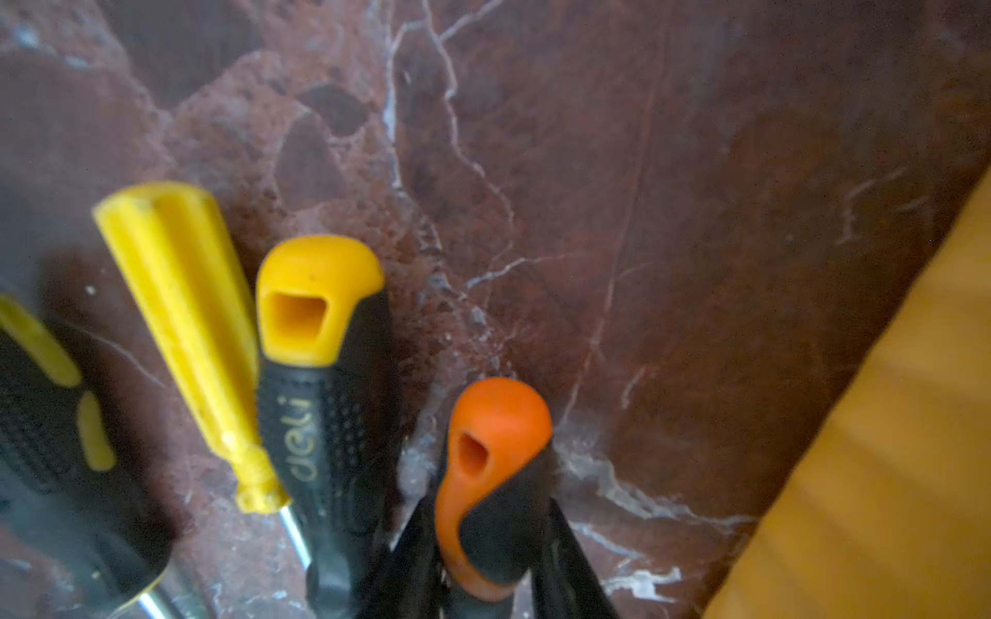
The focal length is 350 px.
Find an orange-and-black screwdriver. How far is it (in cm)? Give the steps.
Pixel: (497, 478)
Edge pixels: (437, 491), (548, 510)
Apparent size = √((548 - 437)² + (510 - 491)²) = 113 px
Real size ≈ 2.3 cm
Depth = focal length · real size / apparent size = 350 · 2.3 / 113 = 7.1 cm
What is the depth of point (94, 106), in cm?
7.0
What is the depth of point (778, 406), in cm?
8.6
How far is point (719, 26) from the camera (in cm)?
6.4
